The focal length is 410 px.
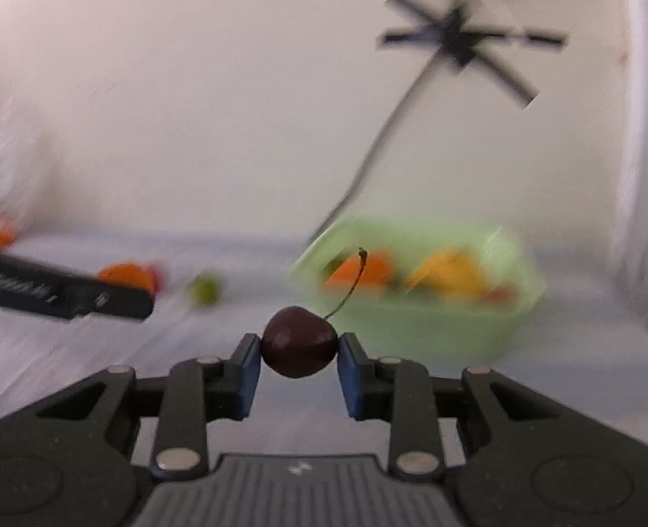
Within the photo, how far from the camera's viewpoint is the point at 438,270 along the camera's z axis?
0.265 metres

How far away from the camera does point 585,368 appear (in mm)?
235

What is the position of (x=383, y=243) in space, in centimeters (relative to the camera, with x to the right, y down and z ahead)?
(5.7, -2.0, 38.8)

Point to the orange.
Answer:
(127,274)

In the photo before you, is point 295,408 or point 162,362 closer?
point 295,408

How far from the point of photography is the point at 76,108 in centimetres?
49.3

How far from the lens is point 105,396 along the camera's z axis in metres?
0.071

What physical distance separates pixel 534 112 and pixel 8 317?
24.12 inches

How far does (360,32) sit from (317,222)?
0.795ft

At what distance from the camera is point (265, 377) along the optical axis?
249mm

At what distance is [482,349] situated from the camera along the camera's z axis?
24.9cm

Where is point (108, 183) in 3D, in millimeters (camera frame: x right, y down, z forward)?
(-320, -119, 535)

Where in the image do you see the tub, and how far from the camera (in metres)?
(421, 333), 0.249 metres

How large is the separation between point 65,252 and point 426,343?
46.3cm

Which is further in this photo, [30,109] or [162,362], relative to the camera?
[30,109]

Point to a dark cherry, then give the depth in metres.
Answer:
(299,342), 0.123 metres

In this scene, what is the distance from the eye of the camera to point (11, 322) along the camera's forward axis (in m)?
0.289

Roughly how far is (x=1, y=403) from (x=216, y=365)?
0.735ft

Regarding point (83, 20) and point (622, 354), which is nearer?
point (622, 354)

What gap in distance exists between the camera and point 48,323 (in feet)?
0.963
